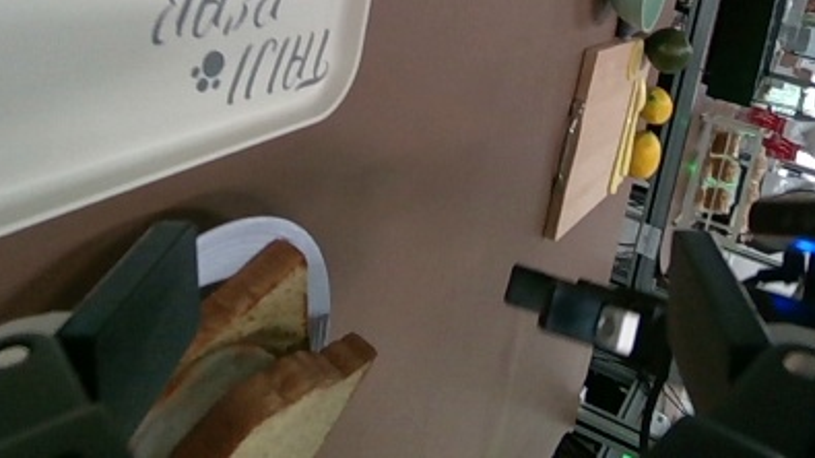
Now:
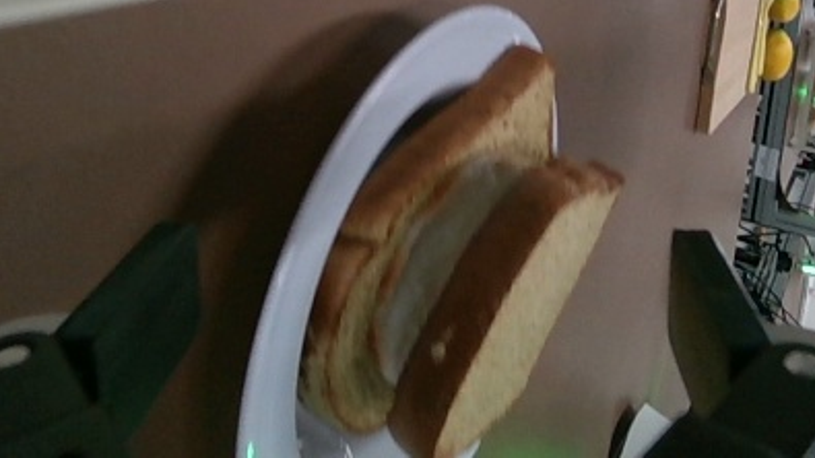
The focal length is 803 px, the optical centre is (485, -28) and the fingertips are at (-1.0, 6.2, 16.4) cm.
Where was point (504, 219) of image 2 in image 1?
[203, 432]
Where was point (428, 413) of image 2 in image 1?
out of view
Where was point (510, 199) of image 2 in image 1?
[220, 407]
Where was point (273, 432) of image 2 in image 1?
out of view
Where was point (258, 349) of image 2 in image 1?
out of view
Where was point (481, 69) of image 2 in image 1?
[239, 266]
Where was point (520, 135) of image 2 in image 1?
[269, 323]
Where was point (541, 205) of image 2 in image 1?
[237, 424]
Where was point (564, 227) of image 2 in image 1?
[271, 433]
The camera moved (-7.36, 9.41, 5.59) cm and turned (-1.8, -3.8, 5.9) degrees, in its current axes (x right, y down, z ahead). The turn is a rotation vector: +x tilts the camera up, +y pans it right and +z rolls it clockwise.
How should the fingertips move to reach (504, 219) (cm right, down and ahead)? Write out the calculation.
Same point in image 1: (203, 432)
Lens distortion: small
Corrected for the turn = (203, 432) rotated by (1.8, 3.8, -5.9) degrees = (311, 414)
Disparity in y = 414 − 219 = 195 px
Pixels from centre = 414 − (-28) = 442 px
Depth = (focal length × move down − pixels from centre × move ahead) / disparity = (803 × 9.41 − 442 × 5.59) / 195 = (7556.23 − 2470.78) / 195 = 5085.45 / 195 = 26.1 cm
Right of the camera = (x − centre x) × depth / focal length = (504 − 485) × 26.1 / 803 = 0.6 cm
Down from the camera = (y − centre y) × depth / focal length = (219 − (-28)) × 26.1 / 803 = 8.0 cm
From the fingertips = (right, down, depth) − fingertips = (0.6, 8.0, 26.1) − (-1.0, 6.2, 16.4) = (1.6, 1.8, 9.7) cm
Between the fingers? no
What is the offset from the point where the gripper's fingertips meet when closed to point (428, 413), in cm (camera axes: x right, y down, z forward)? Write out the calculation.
Same point in image 1: out of view, so can't triangulate
Depth by eye ≈ 23.2 cm
Right of the camera ≈ -1.7 cm
Down from the camera ≈ 12.9 cm
From the fingertips = (right, down, depth) − fingertips = (-1.7, 12.9, 23.2) − (-1.0, 6.2, 16.4) = (-0.7, 6.7, 6.8) cm
Between the fingers? no
